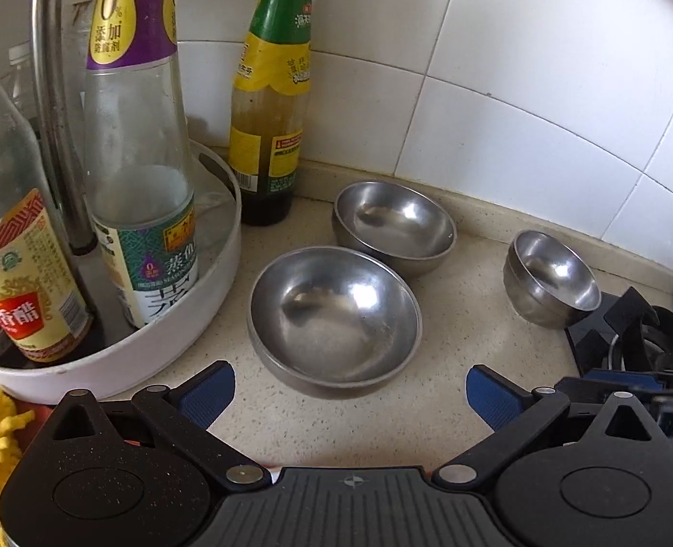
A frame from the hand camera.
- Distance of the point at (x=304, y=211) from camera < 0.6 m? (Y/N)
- Y.
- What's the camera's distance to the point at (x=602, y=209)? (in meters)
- 0.391 m.
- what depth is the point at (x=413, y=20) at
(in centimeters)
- 27.5 cm.
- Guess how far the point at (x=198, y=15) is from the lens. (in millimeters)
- 274 mm.
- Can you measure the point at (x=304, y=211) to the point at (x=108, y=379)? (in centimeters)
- 26.5 cm.
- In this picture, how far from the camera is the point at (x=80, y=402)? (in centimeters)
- 7.8 cm.
